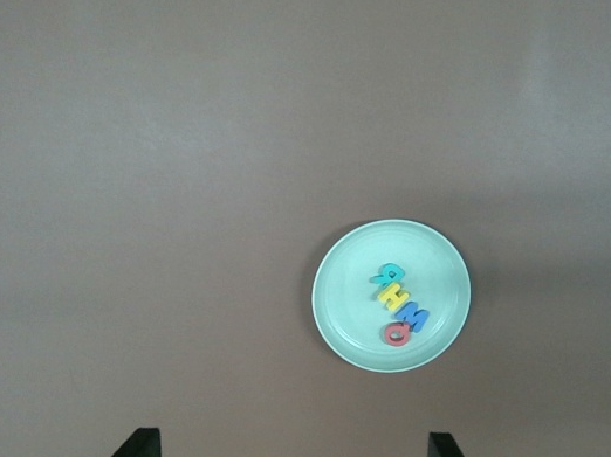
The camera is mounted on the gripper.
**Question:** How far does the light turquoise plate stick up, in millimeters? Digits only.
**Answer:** 19

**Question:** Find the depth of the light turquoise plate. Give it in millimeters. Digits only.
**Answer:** 597

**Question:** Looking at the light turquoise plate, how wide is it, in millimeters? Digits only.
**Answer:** 201

